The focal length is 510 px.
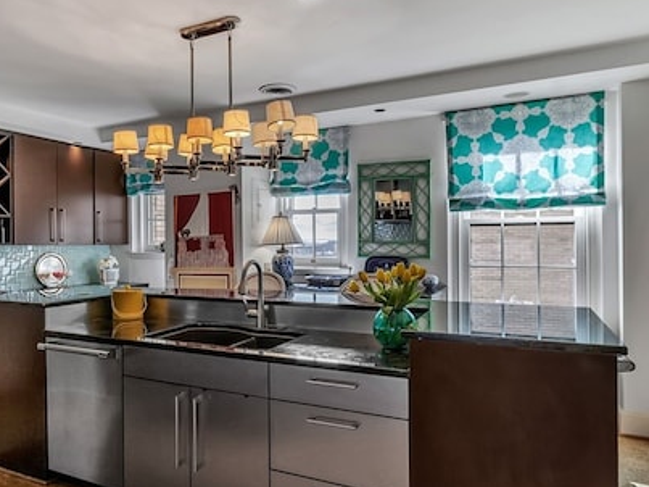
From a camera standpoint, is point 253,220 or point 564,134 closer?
point 564,134

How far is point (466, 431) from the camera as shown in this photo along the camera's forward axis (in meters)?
1.78

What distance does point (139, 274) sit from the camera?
5.92 metres

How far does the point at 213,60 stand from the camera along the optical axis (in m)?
3.43

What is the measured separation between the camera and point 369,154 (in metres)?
4.78

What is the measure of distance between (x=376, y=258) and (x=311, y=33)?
222 cm

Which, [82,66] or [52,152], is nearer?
[82,66]

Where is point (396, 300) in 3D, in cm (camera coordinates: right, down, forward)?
(30, 24, 216)

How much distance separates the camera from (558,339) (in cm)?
170

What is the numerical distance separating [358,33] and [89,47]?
65.4 inches

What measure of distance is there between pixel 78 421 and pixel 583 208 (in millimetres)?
3833

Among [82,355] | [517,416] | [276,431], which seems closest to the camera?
[517,416]

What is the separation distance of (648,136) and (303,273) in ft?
9.62

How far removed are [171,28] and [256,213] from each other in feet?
8.28

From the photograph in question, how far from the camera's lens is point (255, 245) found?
5221 millimetres

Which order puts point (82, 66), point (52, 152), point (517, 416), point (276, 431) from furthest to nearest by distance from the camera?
point (52, 152) → point (82, 66) → point (276, 431) → point (517, 416)

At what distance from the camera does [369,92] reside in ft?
13.4

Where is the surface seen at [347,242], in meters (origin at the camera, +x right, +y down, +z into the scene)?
(0.20, 0.00, 4.90)

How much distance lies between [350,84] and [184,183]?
7.55 ft

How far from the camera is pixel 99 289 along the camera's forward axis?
3.48 metres

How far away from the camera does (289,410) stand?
6.75 feet

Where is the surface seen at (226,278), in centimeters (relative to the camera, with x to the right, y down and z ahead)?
(-102, 36, 521)

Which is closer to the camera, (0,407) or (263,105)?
(0,407)
